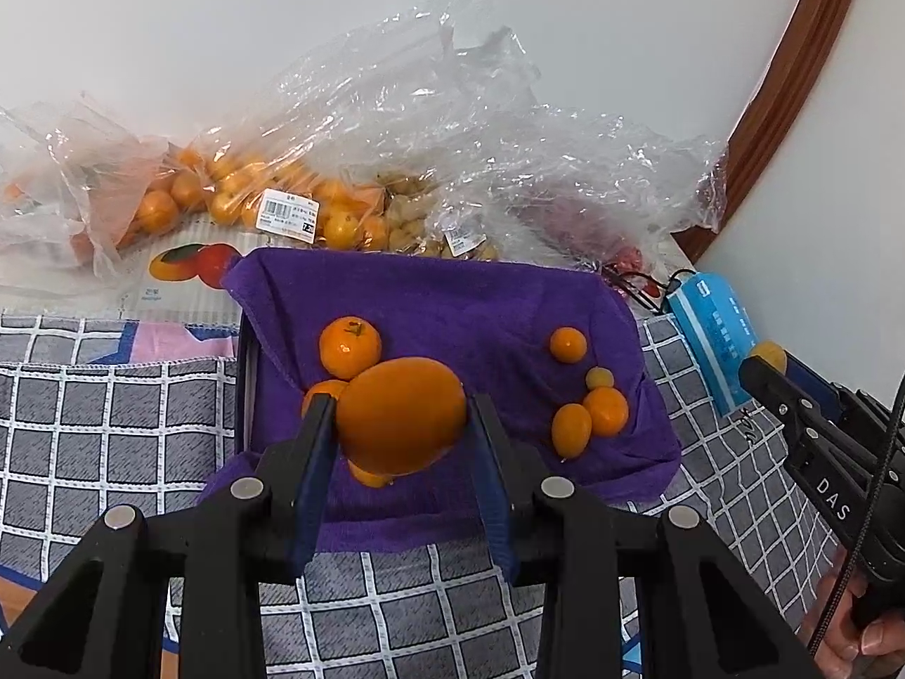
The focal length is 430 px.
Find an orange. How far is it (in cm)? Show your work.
Location: (350, 342)
Opposite edges: (322, 362), (375, 329)
Span in the image = √((375 − 322)² + (362 − 329)²) = 62 px
Real span ≈ 4.2 cm
Depth = focal length × real span ÷ span in the image = 430 × 4.2 ÷ 62 = 29.1 cm
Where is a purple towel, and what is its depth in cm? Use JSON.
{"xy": [487, 320], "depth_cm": 36.5}
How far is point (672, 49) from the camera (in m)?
0.386
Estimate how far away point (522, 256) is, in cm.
40.0
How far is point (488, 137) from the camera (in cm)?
35.7
